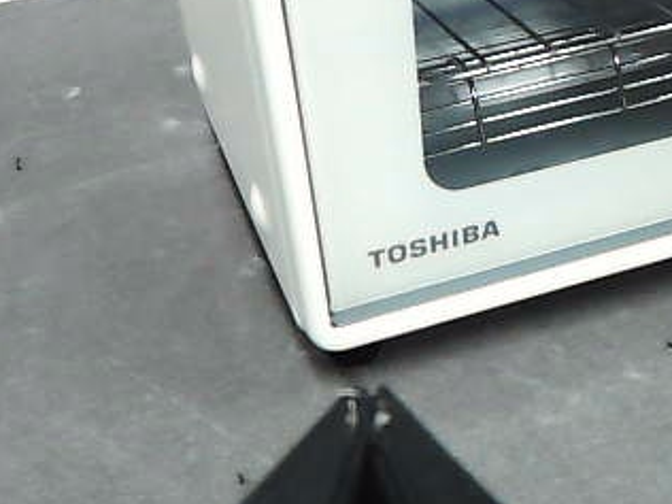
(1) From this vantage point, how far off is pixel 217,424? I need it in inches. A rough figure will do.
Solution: 12 inches
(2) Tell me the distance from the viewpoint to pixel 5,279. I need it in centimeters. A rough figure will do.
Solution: 39 centimeters
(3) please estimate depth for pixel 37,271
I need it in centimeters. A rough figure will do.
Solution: 40 centimeters
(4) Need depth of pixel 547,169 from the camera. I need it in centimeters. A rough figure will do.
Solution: 28 centimeters
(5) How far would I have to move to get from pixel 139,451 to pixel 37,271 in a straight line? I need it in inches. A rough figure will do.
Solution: 5 inches
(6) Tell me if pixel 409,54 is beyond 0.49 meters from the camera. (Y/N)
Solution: N
